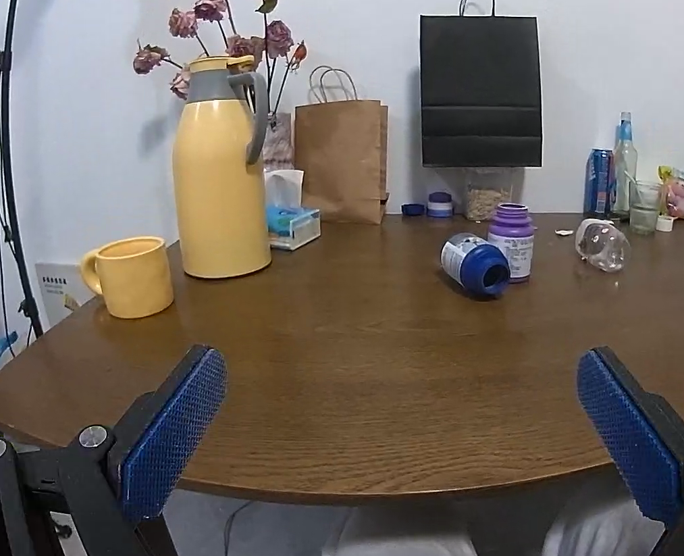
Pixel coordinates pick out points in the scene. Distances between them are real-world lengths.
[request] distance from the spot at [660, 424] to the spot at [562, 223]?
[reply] around 0.864m
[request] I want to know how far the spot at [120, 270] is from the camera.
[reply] around 0.431m
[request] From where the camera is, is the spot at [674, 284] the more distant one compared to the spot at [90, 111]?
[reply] no
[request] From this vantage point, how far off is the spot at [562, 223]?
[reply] around 0.809m
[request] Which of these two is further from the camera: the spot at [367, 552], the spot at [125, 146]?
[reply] the spot at [125, 146]
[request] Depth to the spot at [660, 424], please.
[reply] around 0.064m
